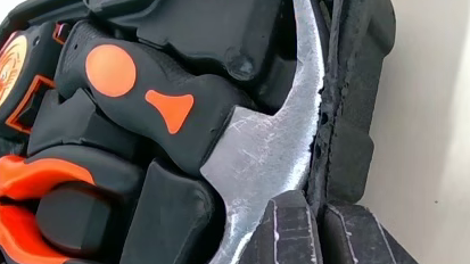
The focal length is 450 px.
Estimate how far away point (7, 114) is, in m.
0.209
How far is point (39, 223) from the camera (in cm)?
18.0
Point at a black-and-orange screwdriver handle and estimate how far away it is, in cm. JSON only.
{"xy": [178, 108], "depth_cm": 14.2}
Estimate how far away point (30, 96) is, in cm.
20.6
